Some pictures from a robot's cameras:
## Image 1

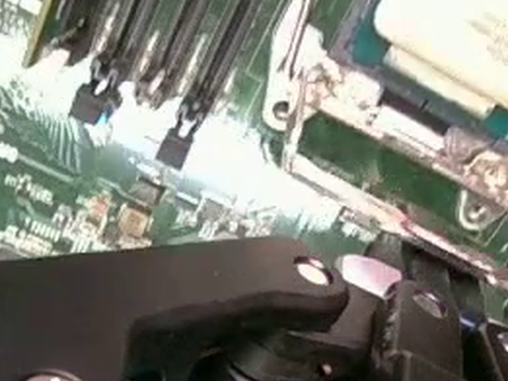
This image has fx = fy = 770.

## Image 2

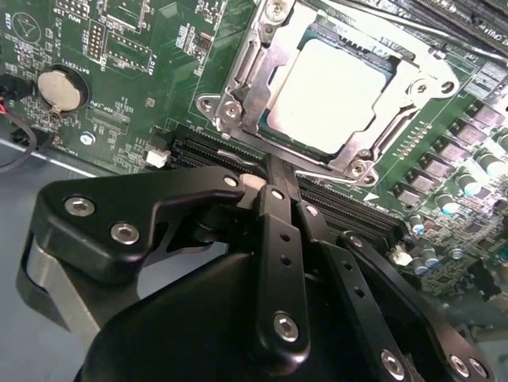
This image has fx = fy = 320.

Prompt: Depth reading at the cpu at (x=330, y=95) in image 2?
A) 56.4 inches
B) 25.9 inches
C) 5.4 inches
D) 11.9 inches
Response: C

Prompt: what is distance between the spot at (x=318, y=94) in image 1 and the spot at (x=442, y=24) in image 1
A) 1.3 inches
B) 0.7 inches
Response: A

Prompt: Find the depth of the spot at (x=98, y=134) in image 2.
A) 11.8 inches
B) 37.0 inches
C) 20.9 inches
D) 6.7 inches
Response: D

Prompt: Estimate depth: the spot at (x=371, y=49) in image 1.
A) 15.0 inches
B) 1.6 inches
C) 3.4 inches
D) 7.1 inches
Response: D

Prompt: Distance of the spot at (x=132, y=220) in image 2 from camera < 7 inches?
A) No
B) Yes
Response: B

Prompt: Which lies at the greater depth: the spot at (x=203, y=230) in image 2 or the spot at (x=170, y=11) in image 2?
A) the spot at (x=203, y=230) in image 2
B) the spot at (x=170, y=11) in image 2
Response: B

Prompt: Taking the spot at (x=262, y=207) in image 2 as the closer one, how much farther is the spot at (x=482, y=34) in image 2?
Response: 0.8 inches

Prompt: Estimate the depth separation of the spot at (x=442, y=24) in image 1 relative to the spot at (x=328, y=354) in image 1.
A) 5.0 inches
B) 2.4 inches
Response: B

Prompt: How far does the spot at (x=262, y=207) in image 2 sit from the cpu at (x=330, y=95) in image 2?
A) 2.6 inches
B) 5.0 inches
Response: A

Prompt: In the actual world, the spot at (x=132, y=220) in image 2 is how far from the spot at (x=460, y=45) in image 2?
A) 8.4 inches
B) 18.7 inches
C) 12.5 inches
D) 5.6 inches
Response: D

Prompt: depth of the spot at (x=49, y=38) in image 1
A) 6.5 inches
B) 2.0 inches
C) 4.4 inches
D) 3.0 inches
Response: A

